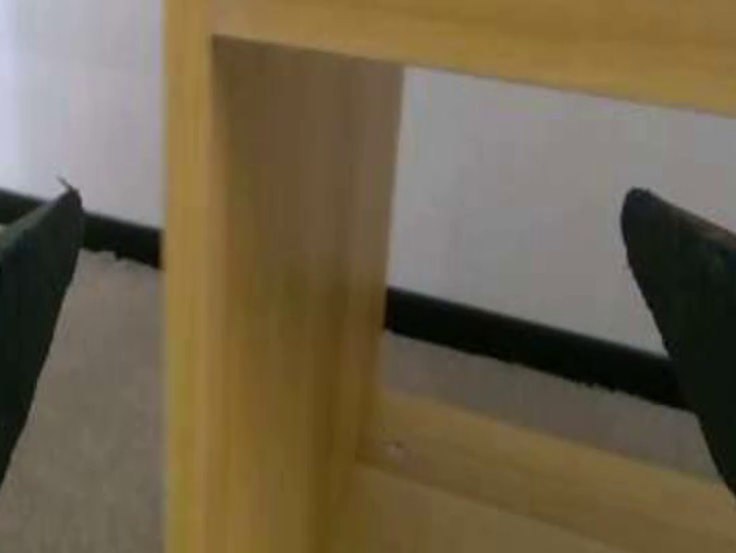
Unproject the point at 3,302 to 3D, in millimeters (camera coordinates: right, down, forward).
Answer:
(-52, 3, 91)

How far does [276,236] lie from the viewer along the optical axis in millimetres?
350

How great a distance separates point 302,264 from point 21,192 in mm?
860

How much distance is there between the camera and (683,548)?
58.8 cm

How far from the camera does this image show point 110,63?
3.129 ft

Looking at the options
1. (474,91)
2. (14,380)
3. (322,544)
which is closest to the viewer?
(14,380)

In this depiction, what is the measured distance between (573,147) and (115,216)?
68.0 cm

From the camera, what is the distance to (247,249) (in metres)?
0.309

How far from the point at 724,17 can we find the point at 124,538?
625 mm

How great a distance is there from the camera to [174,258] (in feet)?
0.874

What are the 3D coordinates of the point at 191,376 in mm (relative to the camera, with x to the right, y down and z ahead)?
(-78, 33, 290)

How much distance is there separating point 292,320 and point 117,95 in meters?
0.699

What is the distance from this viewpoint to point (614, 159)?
2.750 ft

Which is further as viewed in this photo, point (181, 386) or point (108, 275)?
point (108, 275)

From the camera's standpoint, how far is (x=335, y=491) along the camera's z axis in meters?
0.562

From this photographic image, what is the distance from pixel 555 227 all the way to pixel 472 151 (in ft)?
0.422

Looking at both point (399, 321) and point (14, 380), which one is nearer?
point (14, 380)

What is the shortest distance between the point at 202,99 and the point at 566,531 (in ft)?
1.552

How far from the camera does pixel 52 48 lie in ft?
3.187

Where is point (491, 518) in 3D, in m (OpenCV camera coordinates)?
(0.102, 0.152, 0.588)

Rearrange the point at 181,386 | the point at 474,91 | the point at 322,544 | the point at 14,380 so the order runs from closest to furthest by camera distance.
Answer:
the point at 14,380, the point at 181,386, the point at 322,544, the point at 474,91

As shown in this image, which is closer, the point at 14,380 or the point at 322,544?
the point at 14,380

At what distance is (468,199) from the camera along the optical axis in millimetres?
893
